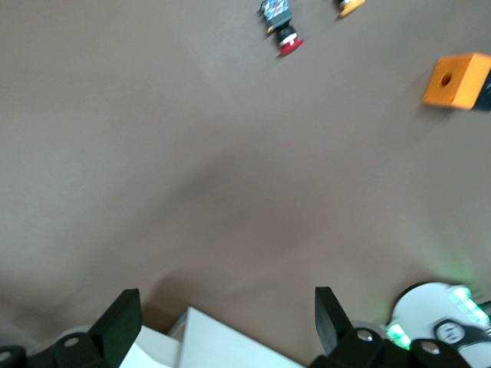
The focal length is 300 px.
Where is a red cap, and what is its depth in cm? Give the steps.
Location: (288, 47)
Opposite edges: (280, 52), (303, 40)
Size in the image = √((303 − 280)² + (52 − 40)²) = 26 px
Real size ≈ 3.9 cm
Depth = focal length × real size ÷ size in the image = 300 × 3.9 ÷ 26 = 45.0 cm
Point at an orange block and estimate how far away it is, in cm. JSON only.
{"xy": [459, 76], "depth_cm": 43.9}
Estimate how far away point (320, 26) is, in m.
0.463
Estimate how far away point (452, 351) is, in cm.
9.5
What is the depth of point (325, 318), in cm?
12.8
